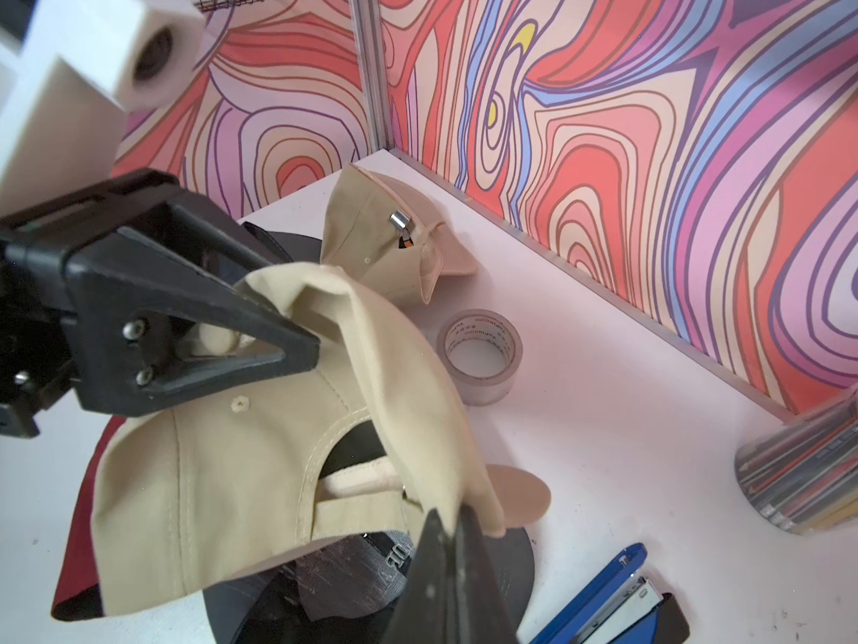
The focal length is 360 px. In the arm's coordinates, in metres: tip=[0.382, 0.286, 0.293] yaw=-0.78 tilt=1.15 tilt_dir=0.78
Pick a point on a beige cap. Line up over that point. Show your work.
Beige cap: at (395, 271)
Going straight down, the gripper lands at: (440, 603)
Error right in the picture ≈ -0.064 m
Error up in the picture ≈ 0.274 m
Picture right, in the arm's axes = (cos(yaw), sin(yaw)) = (cos(-0.78), sin(-0.78)) = (0.711, -0.703)
Picture up, in the arm's axes = (-sin(yaw), cos(yaw)) = (0.703, 0.711)
Move = error right × picture right + error up × picture up = -0.064 × (0.711, -0.703) + 0.274 × (0.703, 0.711) = (0.147, 0.240) m
Goal = tip + move = (0.382, 0.286) + (0.147, 0.240) = (0.529, 0.526) m
Distance to move = √(0.147² + 0.240²) = 0.281 m
Lined up to begin with (within 0.02 m)? 0.281 ≥ 0.02, so no
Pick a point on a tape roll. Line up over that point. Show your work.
Tape roll: at (478, 323)
Going straight down, the gripper lands at: (440, 603)
Error right in the picture ≈ 0.035 m
Error up in the picture ≈ 0.262 m
Picture right, in the arm's axes = (cos(yaw), sin(yaw)) = (cos(-0.78), sin(-0.78)) = (0.711, -0.703)
Picture up, in the arm's axes = (-sin(yaw), cos(yaw)) = (0.703, 0.711)
Move = error right × picture right + error up × picture up = 0.035 × (0.711, -0.703) + 0.262 × (0.703, 0.711) = (0.209, 0.162) m
Goal = tip + move = (0.382, 0.286) + (0.209, 0.162) = (0.591, 0.448) m
Distance to move = √(0.209² + 0.162²) = 0.264 m
Lined up to begin with (within 0.02 m)? 0.264 ≥ 0.02, so no
